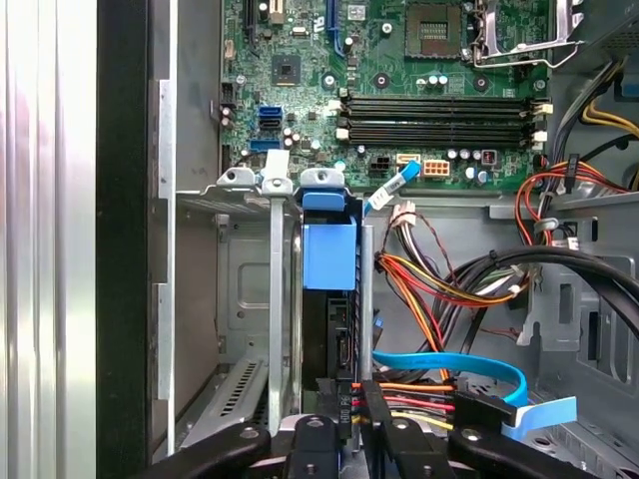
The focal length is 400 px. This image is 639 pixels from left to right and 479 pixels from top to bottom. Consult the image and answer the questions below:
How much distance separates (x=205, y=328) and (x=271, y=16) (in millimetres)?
228

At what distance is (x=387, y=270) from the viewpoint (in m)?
0.271

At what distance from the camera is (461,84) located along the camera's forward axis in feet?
0.965

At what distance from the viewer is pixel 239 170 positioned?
0.510ft

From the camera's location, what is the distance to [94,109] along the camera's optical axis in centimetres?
14.2

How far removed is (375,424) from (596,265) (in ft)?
0.556

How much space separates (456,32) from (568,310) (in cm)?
21.4

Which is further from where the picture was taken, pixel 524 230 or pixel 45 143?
pixel 45 143

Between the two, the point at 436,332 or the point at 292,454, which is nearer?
the point at 292,454

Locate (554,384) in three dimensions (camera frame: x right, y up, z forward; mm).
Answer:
(170, -102, 283)

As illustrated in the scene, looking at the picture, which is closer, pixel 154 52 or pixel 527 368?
pixel 154 52

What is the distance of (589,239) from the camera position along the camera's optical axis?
248mm

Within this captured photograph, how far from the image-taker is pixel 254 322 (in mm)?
313

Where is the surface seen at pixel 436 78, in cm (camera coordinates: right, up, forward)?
(8.8, 12.4, 29.3)

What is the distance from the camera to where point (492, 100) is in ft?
0.942

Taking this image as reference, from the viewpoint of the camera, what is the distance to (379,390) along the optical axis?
139 millimetres

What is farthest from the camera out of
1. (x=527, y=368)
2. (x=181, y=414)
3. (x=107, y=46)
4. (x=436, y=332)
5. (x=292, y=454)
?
(x=527, y=368)

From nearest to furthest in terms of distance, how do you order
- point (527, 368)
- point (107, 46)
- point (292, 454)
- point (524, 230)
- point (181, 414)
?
point (292, 454) < point (107, 46) < point (181, 414) < point (524, 230) < point (527, 368)

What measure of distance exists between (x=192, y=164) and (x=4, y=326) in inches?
8.78

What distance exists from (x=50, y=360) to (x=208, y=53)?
27.3cm

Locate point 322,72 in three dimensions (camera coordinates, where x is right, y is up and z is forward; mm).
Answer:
(3, 130, 295)

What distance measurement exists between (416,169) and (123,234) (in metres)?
0.178

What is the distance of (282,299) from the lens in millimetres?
162
